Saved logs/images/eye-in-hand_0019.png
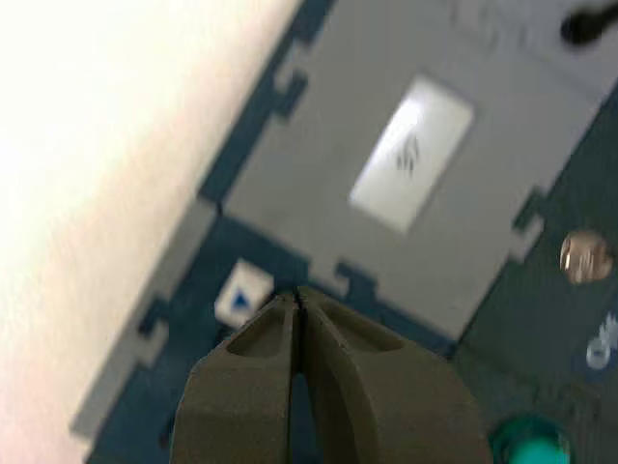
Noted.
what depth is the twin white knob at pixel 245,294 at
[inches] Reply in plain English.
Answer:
The camera's distance to the twin white knob at pixel 245,294 comes out to 5.7 in.
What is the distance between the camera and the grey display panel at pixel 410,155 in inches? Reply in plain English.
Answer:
From the viewpoint of this photo, the grey display panel at pixel 410,155 is 5.9 in away.
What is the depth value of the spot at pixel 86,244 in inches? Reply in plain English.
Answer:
In camera coordinates, the spot at pixel 86,244 has a depth of 5.5 in.
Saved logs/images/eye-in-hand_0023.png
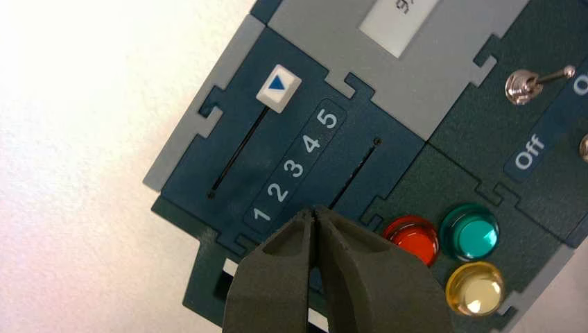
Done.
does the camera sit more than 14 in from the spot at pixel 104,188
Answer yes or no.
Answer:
No
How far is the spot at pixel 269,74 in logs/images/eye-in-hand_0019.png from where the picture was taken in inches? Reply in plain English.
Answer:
By my estimate, the spot at pixel 269,74 in logs/images/eye-in-hand_0019.png is 5.5 in from the camera.
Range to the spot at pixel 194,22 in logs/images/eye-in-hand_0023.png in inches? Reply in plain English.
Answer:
The spot at pixel 194,22 in logs/images/eye-in-hand_0023.png has a depth from the camera of 5.5 in.
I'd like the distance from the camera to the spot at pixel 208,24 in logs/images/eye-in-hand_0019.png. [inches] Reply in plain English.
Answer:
Looking through the camera, the spot at pixel 208,24 in logs/images/eye-in-hand_0019.png is about 5.4 in away.
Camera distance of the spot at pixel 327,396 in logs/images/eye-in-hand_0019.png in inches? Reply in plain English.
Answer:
The estimated depth of the spot at pixel 327,396 in logs/images/eye-in-hand_0019.png from the camera is 4.3 in.
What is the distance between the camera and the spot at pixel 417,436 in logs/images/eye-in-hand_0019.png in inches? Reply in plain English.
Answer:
The distance from the camera to the spot at pixel 417,436 in logs/images/eye-in-hand_0019.png is 2.8 in.
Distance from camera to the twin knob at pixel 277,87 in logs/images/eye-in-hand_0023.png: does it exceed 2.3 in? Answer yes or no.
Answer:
Yes
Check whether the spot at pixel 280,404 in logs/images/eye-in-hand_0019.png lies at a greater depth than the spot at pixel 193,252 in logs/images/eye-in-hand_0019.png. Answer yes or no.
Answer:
No
